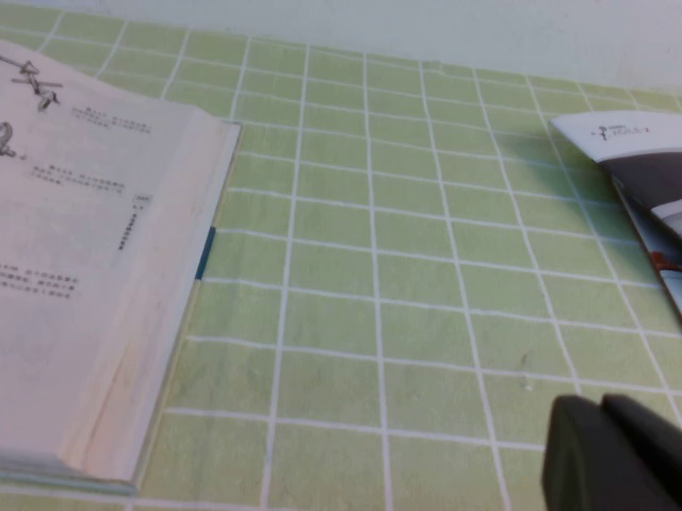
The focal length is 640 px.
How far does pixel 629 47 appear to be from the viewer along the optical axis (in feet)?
1.86

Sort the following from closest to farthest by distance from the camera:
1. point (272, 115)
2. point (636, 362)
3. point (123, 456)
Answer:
point (123, 456) → point (636, 362) → point (272, 115)

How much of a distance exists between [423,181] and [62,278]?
237mm

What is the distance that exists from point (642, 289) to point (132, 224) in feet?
0.98

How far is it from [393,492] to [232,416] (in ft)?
0.25

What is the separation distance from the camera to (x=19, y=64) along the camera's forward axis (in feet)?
1.29

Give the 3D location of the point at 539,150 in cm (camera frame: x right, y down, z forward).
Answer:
(15.2, -9.0, 49.1)

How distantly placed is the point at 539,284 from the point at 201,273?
0.20 metres

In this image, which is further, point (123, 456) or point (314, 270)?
point (314, 270)

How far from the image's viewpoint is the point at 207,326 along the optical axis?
315 mm

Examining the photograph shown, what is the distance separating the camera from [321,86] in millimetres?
502

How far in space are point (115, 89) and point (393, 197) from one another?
0.636 ft

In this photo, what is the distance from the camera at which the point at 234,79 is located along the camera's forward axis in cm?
48.5

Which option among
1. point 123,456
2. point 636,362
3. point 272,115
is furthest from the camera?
point 272,115

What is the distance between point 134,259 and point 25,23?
0.27m

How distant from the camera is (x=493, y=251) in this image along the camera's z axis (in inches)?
15.58

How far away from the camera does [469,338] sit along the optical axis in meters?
0.34

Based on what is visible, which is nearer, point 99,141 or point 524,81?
point 99,141

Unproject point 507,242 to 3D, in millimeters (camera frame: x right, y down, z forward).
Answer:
(105, -17, 405)

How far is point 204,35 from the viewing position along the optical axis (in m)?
0.52

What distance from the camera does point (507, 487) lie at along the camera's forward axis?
0.28m

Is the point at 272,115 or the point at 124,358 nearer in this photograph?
the point at 124,358

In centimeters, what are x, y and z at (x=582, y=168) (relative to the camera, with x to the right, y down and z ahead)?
(18.0, -7.5, 48.2)
